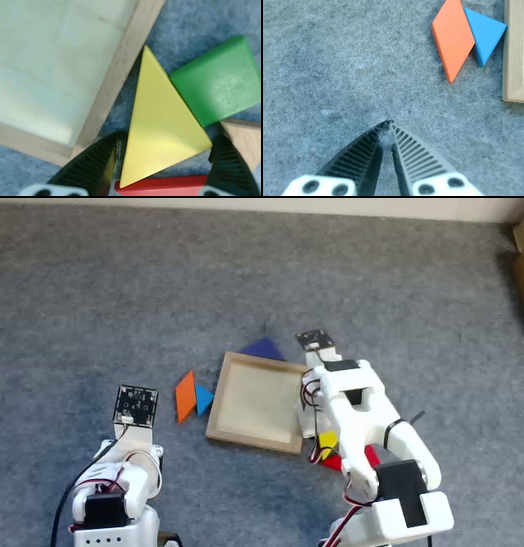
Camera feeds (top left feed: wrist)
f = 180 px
Depth reading at the flat yellow triangle near (163,127)? A rough figure will do.
98 millimetres
Find the depth of the green square near (218,82). A rough figure will do.
86 millimetres
depth check: the spot at (152,76) beyond the spot at (31,179)? Write 1 for yes and 0 for no.
0
Between the green square near (218,82) and the flat yellow triangle near (163,127), what's the distance? A rough figure will do.
35 millimetres
Given 45 millimetres, is the spot at (103,118) nearer the camera than that? Write 1 for yes and 0 for no.
0
